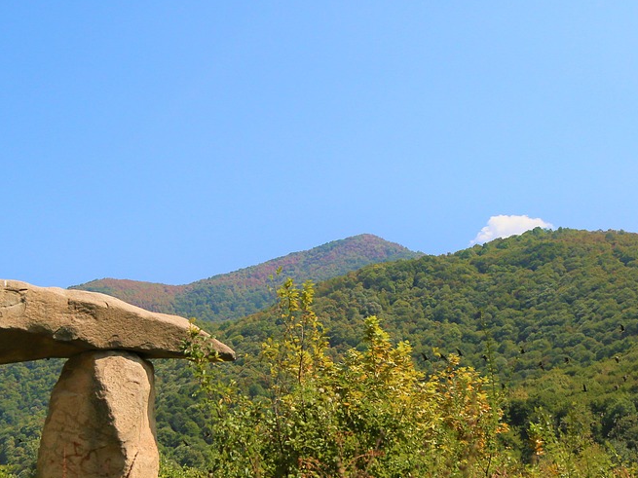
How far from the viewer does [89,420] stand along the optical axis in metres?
7.76

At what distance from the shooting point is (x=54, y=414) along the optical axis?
7.99 metres

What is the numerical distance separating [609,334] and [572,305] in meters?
8.44

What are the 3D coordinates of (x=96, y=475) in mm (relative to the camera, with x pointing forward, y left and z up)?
(7591, 2215, -2384)

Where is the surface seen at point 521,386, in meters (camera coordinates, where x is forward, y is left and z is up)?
(30.04, -8.31, -6.05)

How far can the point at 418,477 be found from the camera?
6833mm

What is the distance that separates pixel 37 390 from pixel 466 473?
36.2 meters

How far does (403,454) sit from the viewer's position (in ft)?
24.9

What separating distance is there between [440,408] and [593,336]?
94.8 feet

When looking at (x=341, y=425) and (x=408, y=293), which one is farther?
(x=408, y=293)

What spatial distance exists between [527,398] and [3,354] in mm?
19888

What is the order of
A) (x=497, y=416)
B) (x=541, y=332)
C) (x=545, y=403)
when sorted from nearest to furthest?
(x=497, y=416) → (x=545, y=403) → (x=541, y=332)

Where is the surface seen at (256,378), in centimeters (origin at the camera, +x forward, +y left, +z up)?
(959, 78, -179)

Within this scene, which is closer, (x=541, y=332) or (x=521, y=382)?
(x=521, y=382)

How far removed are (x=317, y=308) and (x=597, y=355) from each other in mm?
18953

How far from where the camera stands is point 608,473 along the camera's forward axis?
745cm

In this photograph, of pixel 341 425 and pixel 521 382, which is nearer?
pixel 341 425

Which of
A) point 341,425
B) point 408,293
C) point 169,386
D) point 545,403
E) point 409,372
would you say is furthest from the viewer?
point 408,293

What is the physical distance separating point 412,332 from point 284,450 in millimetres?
35650

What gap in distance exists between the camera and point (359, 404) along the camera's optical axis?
7.95 metres

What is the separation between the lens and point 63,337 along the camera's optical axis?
768 centimetres

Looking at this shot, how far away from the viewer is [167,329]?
8329mm

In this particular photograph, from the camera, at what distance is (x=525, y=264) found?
58614 mm
